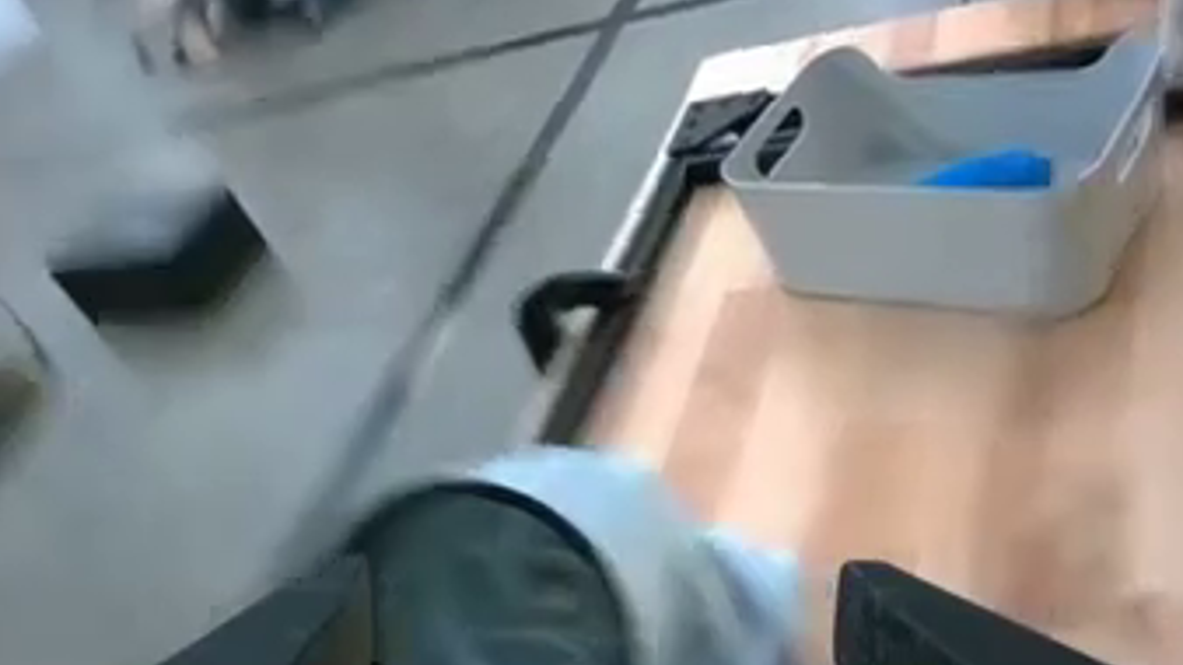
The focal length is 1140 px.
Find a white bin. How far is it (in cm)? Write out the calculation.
Position in the image: (866, 236)
Endpoints: (737, 194), (1150, 170)
Apparent size = √((1150 - 737)² + (194 - 170)²) = 414 px
Actual size ≈ 19.5 cm
Depth = focal length × actual size / apparent size = 1140 × 19.5 / 414 = 53.7 cm
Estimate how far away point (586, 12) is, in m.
3.21
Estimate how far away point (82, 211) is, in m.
3.73
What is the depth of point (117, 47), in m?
4.89
